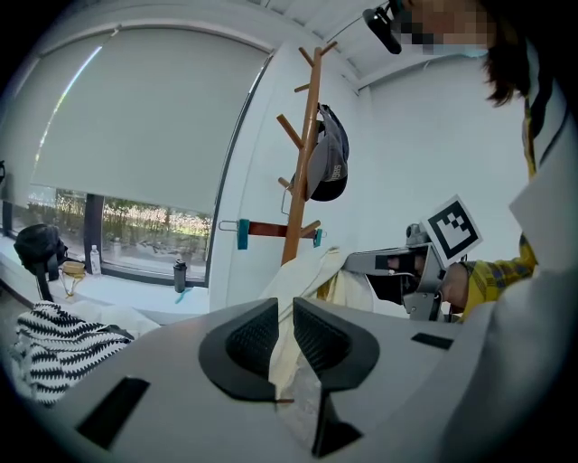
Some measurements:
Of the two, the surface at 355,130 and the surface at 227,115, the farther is the surface at 355,130.
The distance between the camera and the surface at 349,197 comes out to 1.049 metres.
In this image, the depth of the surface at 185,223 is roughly 0.806 metres.
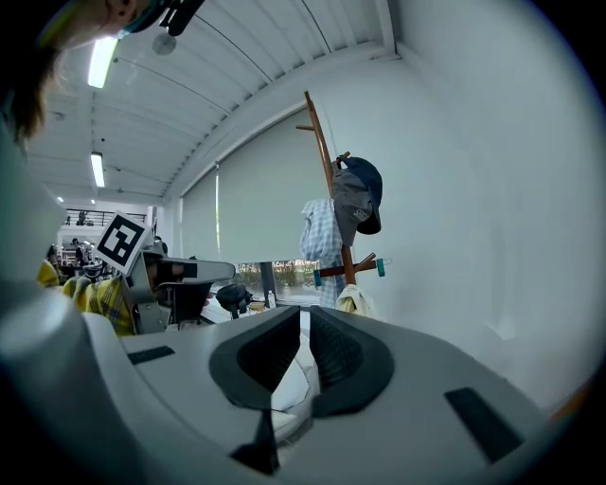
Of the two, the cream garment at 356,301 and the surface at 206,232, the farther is the surface at 206,232.
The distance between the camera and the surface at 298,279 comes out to 1.469 metres.
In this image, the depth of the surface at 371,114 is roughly 0.795 metres.
